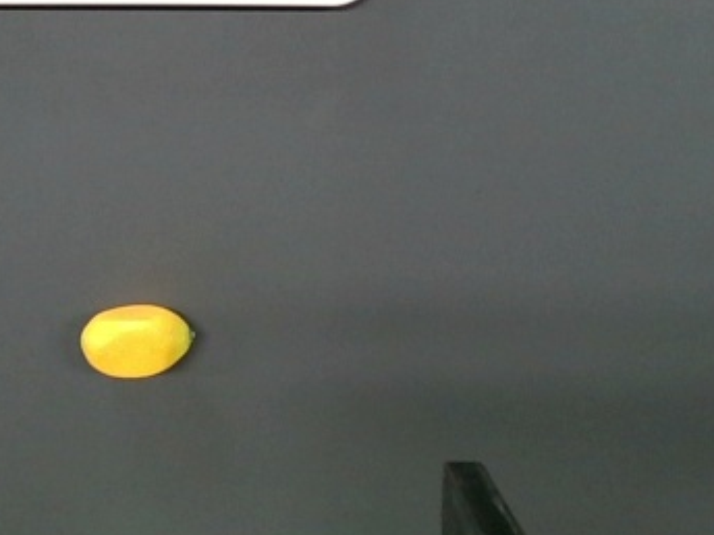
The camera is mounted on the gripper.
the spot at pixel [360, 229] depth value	62.7 cm.
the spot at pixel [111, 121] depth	58.6 cm.
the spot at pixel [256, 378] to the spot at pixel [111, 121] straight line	23.5 cm.
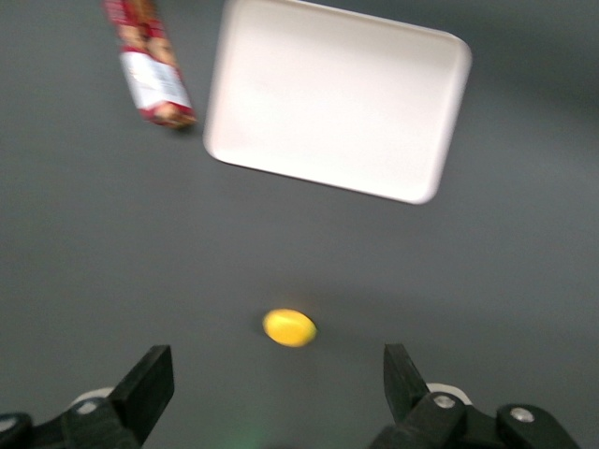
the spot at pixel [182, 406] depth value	67.9 cm.
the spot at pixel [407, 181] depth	59.7 cm.
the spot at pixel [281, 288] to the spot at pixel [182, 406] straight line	30.0 cm.
